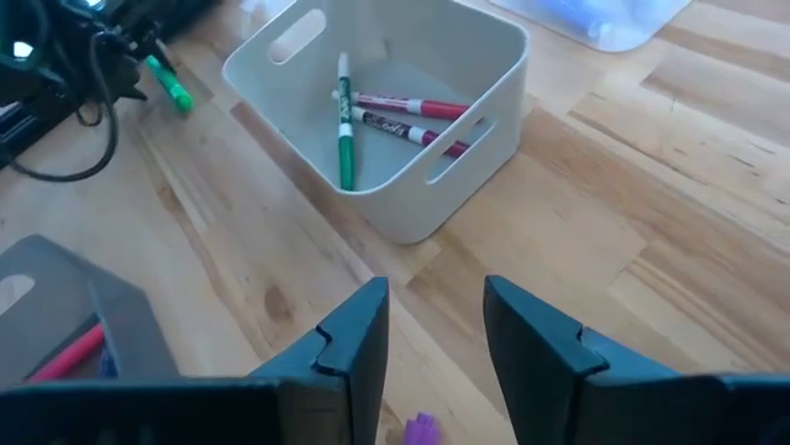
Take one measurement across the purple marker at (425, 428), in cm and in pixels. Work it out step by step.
True size ≈ 1.7 cm
Opposite edges: (405, 428), (437, 428)
Size in the image = 437 − 405 = 32 px
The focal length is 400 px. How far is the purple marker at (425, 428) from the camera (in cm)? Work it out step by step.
Depth = focal length × true size / size in the image = 400 × 1.7 / 32 = 21.2 cm
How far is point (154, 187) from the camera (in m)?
0.390
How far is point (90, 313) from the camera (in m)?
0.325
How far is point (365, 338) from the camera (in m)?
0.070
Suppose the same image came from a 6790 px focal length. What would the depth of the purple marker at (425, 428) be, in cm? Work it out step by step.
Depth = focal length × true size / size in the image = 6790 × 1.7 / 32 = 360.7 cm
